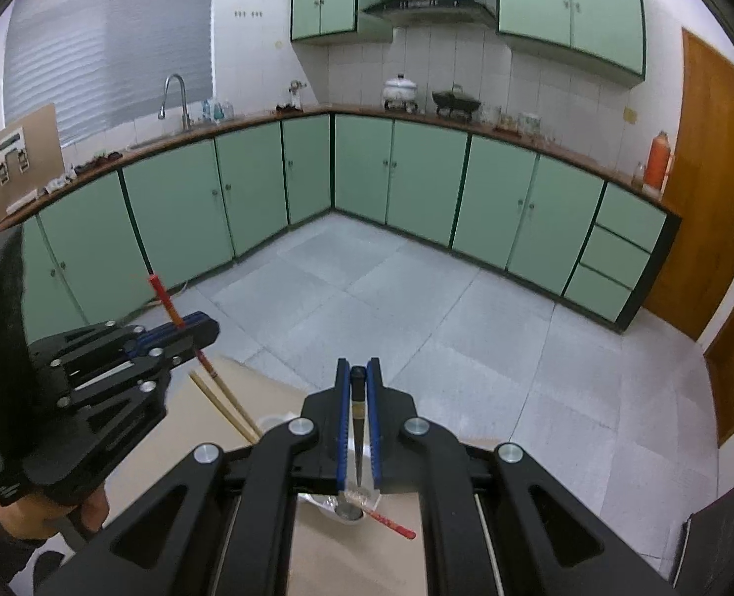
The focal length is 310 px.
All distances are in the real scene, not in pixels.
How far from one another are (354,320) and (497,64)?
1803 millimetres

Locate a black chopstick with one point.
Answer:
(357,416)

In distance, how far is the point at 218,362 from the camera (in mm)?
495

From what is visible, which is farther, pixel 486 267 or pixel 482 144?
pixel 486 267

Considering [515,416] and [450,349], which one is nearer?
[515,416]

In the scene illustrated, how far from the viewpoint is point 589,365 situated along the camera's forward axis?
3.707 feet

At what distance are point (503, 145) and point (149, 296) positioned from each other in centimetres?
192.3

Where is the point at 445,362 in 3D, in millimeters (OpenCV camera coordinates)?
(313, 258, 1162)

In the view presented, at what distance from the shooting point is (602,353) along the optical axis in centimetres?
118.5

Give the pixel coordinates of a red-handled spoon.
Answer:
[391,522]

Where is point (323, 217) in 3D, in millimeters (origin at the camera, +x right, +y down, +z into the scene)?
(-315, -582, 2121)

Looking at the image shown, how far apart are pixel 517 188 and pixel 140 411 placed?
5.256 feet

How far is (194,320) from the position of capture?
0.533ft

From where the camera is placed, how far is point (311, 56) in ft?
6.08

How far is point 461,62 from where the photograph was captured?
1.48m

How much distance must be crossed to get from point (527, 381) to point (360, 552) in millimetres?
1045

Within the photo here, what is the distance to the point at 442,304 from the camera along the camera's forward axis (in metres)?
1.44

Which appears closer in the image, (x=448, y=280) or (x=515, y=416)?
(x=515, y=416)

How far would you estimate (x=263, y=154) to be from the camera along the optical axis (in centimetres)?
145.9
